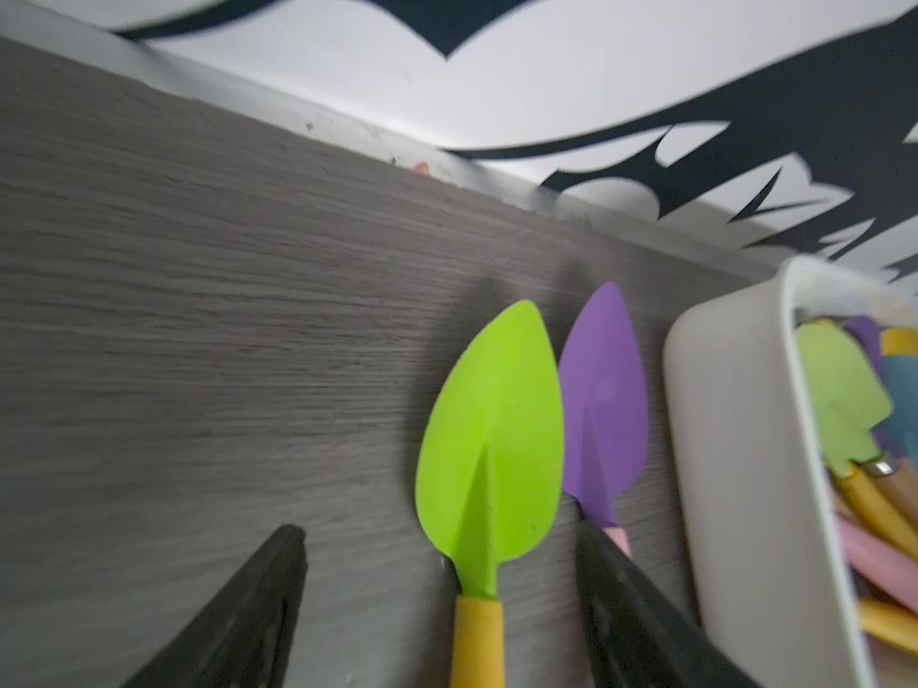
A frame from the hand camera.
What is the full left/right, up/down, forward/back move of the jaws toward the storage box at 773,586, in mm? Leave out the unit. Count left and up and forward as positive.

(-157, -89, +45)

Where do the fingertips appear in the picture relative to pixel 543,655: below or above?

above

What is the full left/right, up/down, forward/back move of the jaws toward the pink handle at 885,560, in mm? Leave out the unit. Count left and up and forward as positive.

(-266, -126, +81)

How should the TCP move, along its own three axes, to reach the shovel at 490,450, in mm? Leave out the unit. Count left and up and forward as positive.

(-25, -27, +61)

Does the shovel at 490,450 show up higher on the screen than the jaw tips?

yes

